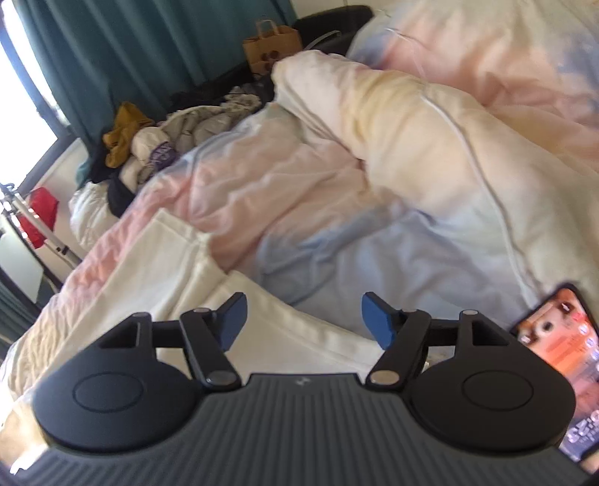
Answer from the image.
The camera's distance to the spot at (104, 213) comes out to 849 millimetres.
As the crow flies, the spot at (493, 371) to the spot at (523, 107) is 403 millimetres.
The distance from the camera to the spot at (532, 255) is 165 millimetres.
The range from the camera to the spot at (523, 107) is 272 millimetres.
Comparing the spot at (166, 267) and the spot at (493, 371), the more distant object is the spot at (166, 267).
From the spot at (433, 228) to the spot at (104, 213) it is 1062 millimetres.
Between the spot at (166, 267) and the spot at (532, 255), the distance is 408 millimetres.
